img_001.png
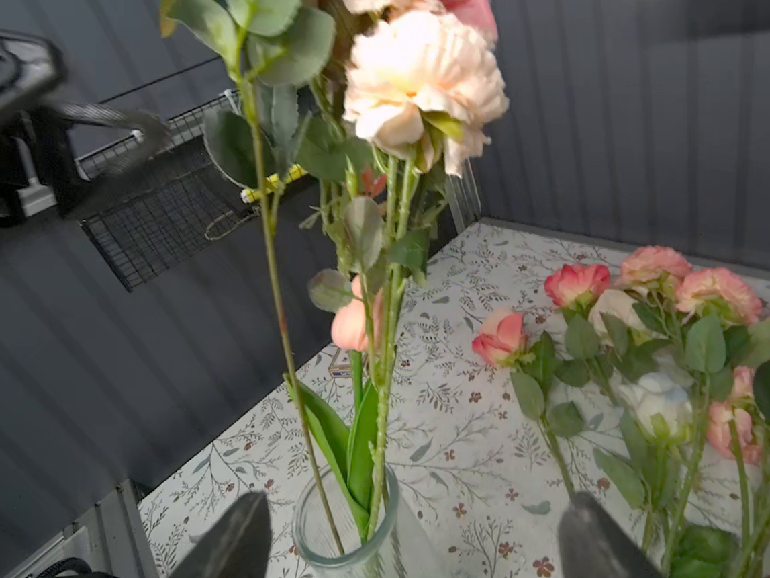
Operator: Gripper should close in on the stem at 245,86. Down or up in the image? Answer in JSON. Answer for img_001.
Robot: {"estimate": "up"}
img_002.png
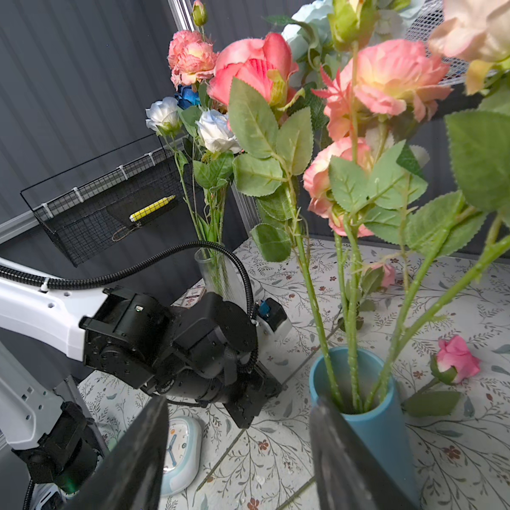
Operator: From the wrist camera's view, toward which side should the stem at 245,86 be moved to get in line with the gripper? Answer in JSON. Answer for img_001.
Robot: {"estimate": "right"}
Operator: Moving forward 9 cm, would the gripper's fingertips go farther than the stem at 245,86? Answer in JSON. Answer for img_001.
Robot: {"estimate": false}
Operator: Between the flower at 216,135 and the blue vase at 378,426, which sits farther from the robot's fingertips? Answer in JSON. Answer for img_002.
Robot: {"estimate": "flower"}
